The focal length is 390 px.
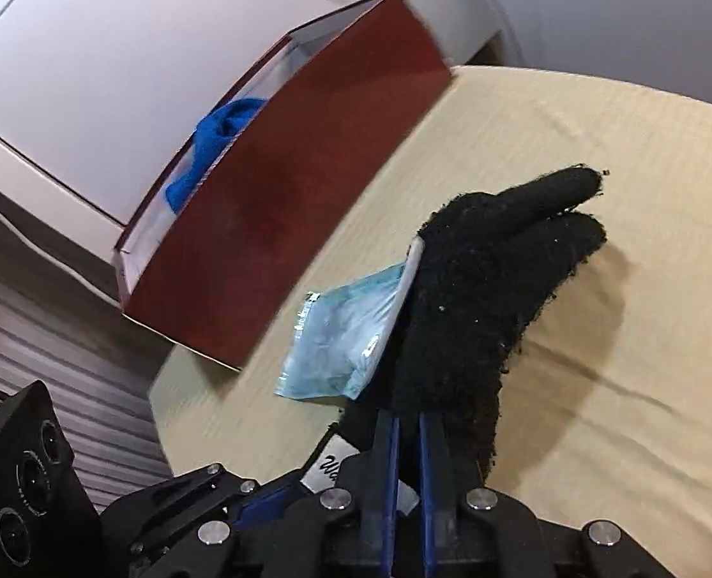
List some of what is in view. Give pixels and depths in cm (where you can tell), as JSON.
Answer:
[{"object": "glove", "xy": [495, 285], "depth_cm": 11.3}, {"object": "red box", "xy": [292, 183], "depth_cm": 25.4}, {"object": "white cabinet", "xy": [119, 36]}]

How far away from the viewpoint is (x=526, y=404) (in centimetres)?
15.0

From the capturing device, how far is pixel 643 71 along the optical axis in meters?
0.404

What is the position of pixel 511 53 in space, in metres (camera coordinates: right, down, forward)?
(0.262, -0.434, 0.579)

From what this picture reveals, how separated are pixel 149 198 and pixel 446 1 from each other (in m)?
0.490

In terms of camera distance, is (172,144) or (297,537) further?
(172,144)

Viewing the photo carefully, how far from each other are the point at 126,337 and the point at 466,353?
55.9 cm

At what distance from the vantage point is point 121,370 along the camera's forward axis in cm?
52.8

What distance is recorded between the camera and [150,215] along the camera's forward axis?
0.359m

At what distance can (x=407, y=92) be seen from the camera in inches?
11.03

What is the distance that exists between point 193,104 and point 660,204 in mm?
412

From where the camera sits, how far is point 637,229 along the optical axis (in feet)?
0.498

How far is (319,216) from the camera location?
275 mm

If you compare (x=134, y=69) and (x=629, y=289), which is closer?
(x=629, y=289)

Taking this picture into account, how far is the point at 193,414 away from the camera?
29.4cm

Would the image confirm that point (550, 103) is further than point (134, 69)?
No

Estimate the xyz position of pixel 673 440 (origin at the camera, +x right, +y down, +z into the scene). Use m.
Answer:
(0.119, 0.057, 0.105)

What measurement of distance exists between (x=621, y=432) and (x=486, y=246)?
93 millimetres
